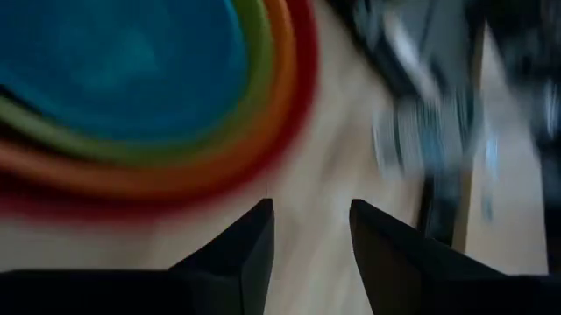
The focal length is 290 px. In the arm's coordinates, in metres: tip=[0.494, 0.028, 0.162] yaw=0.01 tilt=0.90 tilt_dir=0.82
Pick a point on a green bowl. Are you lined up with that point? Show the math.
Green bowl: pixel (119, 152)
Where the gripper would land if it went straight down: (165, 218)
Error right in the picture ≈ -0.052 m
Error up in the picture ≈ 0.030 m
Picture right, in the arm's axes = (cos(yaw), sin(yaw)) = (cos(0.01), sin(0.01)) = (1.000, 0.010)
Picture up, in the arm's axes = (-sin(yaw), cos(yaw)) = (-0.010, 1.000)
Move = error right × picture right + error up × picture up = -0.052 × (1.000, 0.010) + 0.030 × (-0.010, 1.000) = (-0.052, 0.029) m
Target = tip + move = (0.494, 0.028) + (-0.052, 0.029) = (0.442, 0.057) m
Distance to move = √((-0.052)² + 0.029²) = 0.060 m
Lined up (within 0.02 m)? 0.060 ≥ 0.02, so no
